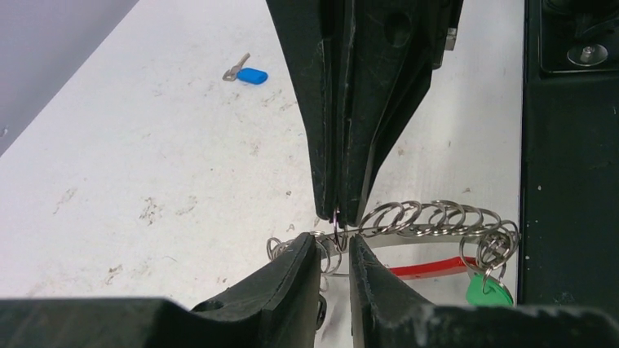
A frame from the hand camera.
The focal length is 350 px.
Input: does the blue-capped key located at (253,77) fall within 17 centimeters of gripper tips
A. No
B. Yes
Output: A
